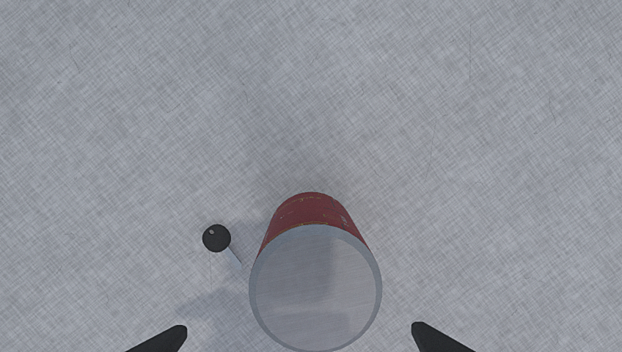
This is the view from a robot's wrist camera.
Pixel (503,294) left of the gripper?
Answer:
no
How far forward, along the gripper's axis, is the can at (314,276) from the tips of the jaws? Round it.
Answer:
roughly 4 cm
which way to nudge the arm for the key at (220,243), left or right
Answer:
left
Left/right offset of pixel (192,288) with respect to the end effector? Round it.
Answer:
9 cm left
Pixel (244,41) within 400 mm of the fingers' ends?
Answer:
yes
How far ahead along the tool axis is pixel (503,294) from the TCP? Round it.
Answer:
roughly 18 cm
